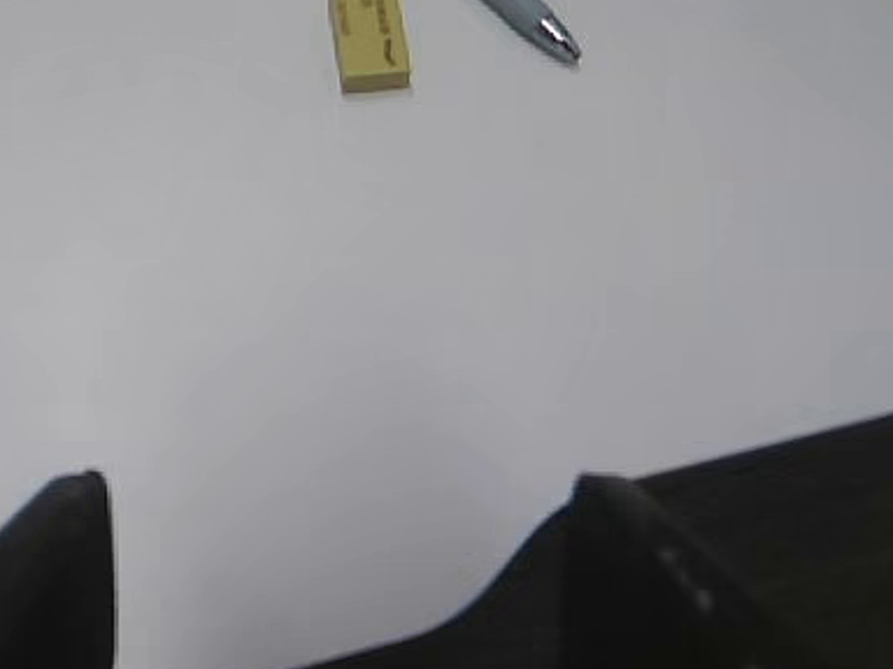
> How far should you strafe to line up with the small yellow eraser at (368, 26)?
Right 1.4 centimeters
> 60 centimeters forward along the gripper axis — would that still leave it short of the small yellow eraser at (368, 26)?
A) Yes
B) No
B
